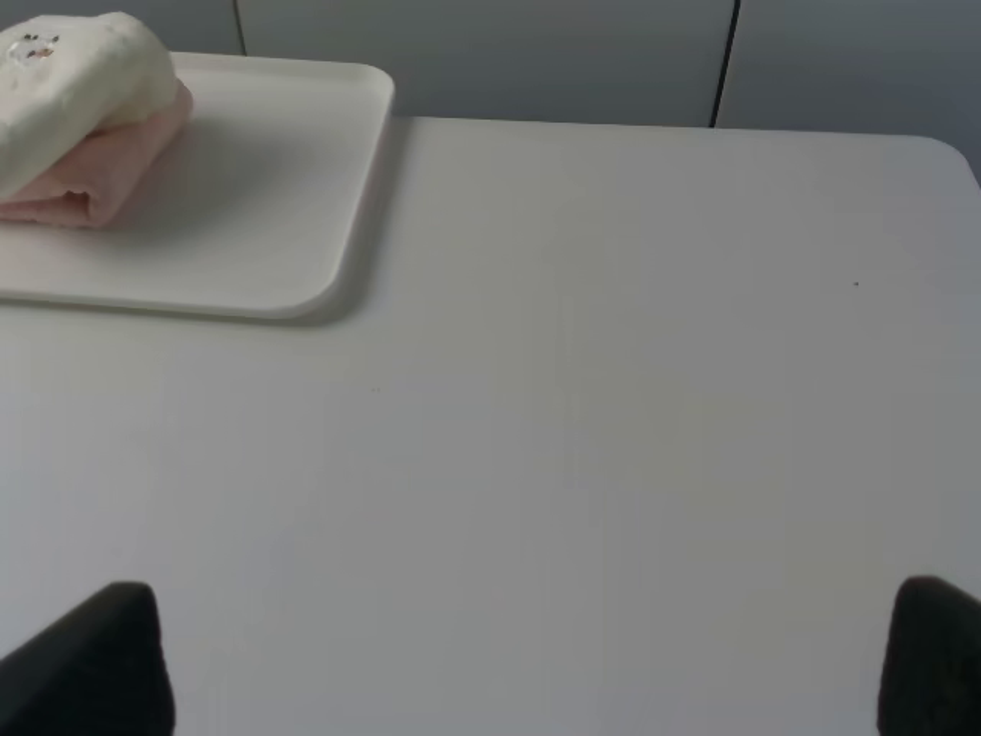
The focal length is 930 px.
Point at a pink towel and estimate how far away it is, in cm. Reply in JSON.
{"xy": [108, 169], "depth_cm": 52.0}
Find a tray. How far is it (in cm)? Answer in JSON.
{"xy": [292, 200], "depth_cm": 57.6}
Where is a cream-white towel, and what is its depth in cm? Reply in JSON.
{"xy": [71, 83], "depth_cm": 48.8}
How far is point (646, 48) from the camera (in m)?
0.684
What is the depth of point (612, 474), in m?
0.442
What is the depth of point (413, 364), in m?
0.484
